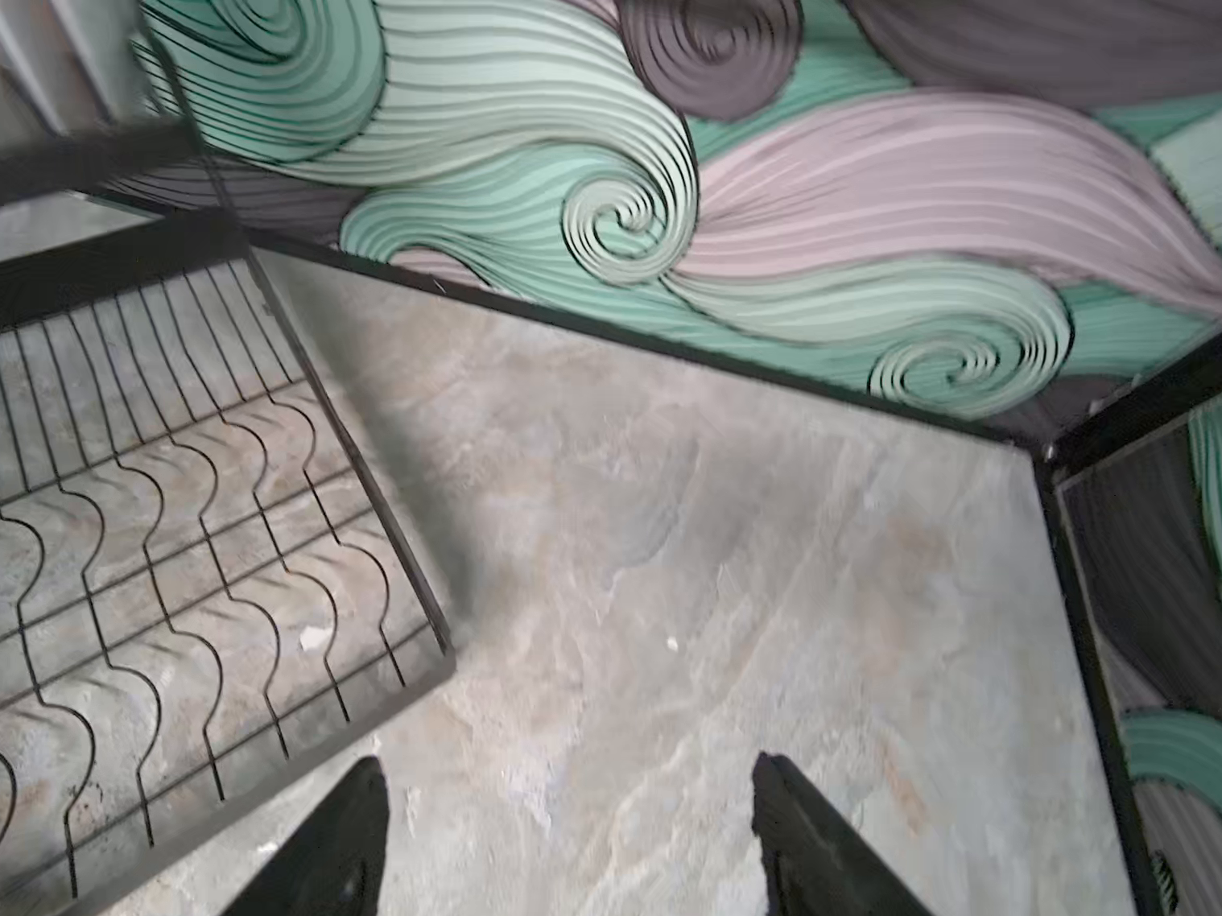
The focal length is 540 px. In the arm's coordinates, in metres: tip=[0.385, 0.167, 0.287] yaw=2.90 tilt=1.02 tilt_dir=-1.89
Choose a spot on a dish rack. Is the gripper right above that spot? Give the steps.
Dish rack: pixel (105, 543)
Spot straight below the gripper: (503, 822)
Offset right in the image: about -0.283 m
Offset up in the image: about 0.148 m
Image right, in the arm's axes = (cos(yaw), sin(yaw)) = (cos(2.90), sin(2.90)) = (-0.971, 0.239)
Image up, in the arm's axes = (-sin(yaw), cos(yaw)) = (-0.239, -0.971)
Move = offset right * image right + offset up * image up = -0.283 * (-0.971, 0.239) + 0.148 * (-0.239, -0.971) = (0.239, -0.211) m
Goal = tip + move = (0.385, 0.167) + (0.239, -0.211) = (0.624, -0.044) m
Length of the move = sqrt(0.239^2 + (-0.211)^2) = 0.319 m
Lined up (within 0.02 m)? 0.319 >= 0.02, so no
